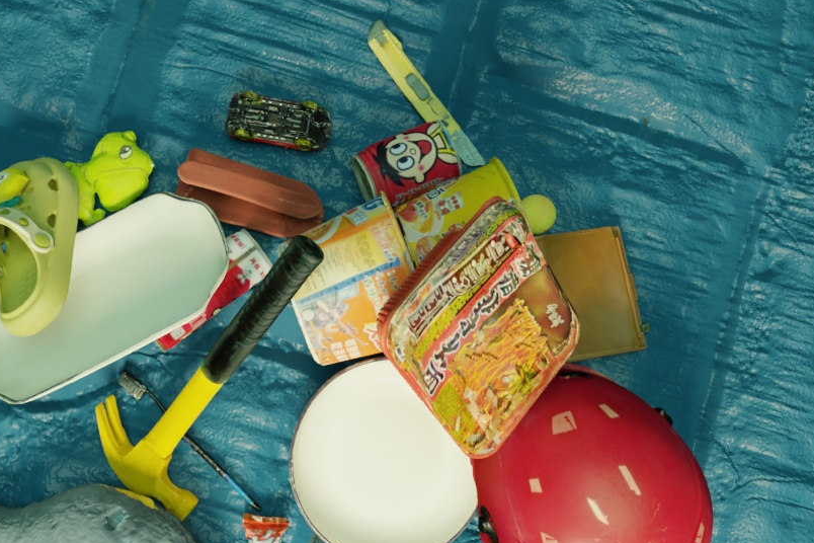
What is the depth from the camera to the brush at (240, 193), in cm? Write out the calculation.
Opposite edges: (177, 174), (322, 220)
True size parallel to the image plane ~ 14.9 cm
Size in pixels = sqrt((322 - 177)**2 + (220 - 174)**2) = 152 px
Focal length ~ 930 px
Distance from the camera = focal length * true size / size in pixels = 930 * 14.9 / 152 = 91.2 cm
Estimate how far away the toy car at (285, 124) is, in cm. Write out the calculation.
Opposite edges: (228, 112), (331, 130)
True size parallel to the image plane ~ 10.6 cm
Size in pixels = sqrt((331 - 228)**2 + (130 - 112)**2) = 105 px
Distance from the camera = focal length * true size / size in pixels = 930 * 10.6 / 105 = 93.9 cm
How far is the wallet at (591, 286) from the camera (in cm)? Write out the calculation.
Opposite edges: (579, 229), (613, 355)
True size parallel to the image plane ~ 13.1 cm
Size in pixels = sqrt((613 - 579)**2 + (355 - 229)**2) = 131 px
Distance from the camera = focal length * true size / size in pixels = 930 * 13.1 / 131 = 93.0 cm
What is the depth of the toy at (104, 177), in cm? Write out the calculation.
Opposite edges: (78, 214), (154, 164)
True size parallel to the image plane ~ 9.0 cm
Size in pixels = sqrt((154 - 78)**2 + (214 - 164)**2) = 91 px
Distance from the camera = focal length * true size / size in pixels = 930 * 9.0 / 91 = 92.0 cm
